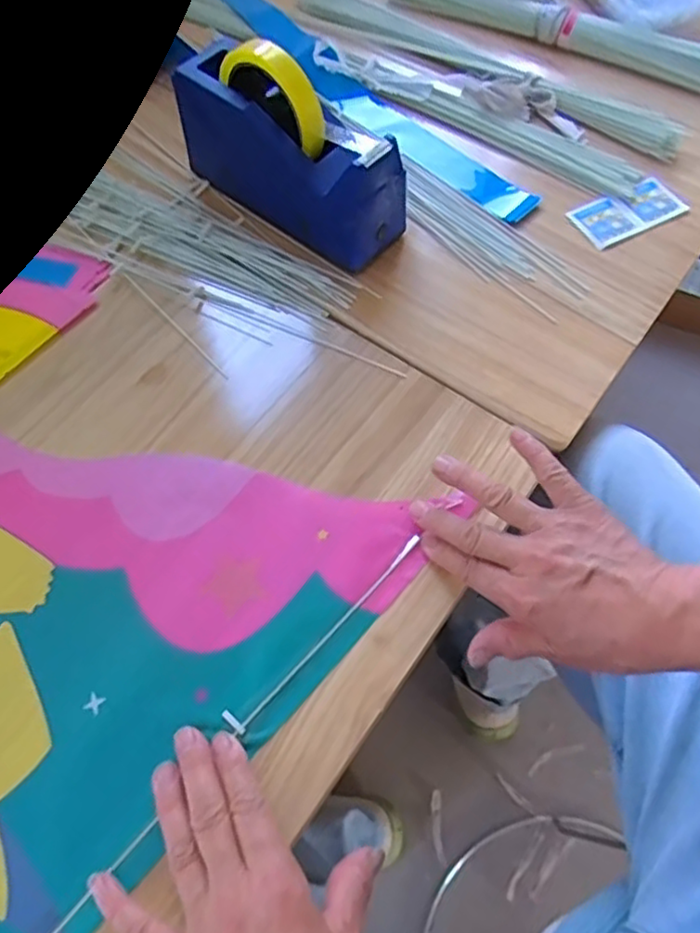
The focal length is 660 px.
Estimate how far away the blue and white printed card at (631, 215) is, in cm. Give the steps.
Endpoints: (581, 233), (673, 192)
Actual size ≈ 9.0 cm
Size in the image = √((673 - 581)² + (233 - 192)²) = 101 px
Distance = focal length × actual size / size in the image = 660 × 9.0 / 101 = 58.8 cm
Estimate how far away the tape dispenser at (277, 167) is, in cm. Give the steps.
Endpoints: (172, 85), (405, 227)
Actual size ≈ 22.3 cm
Size in the image = √((405 - 172)² + (227 - 85)²) = 273 px
Distance = focal length × actual size / size in the image = 660 × 22.3 / 273 = 53.9 cm
